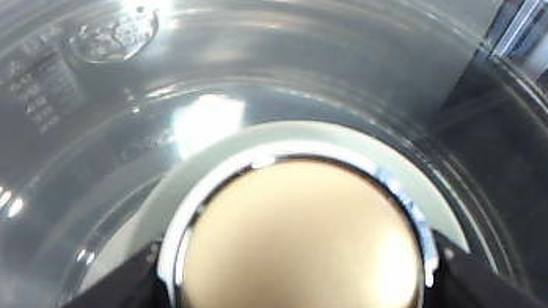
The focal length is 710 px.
distance, fingertips to the round knob = 1.1 inches.
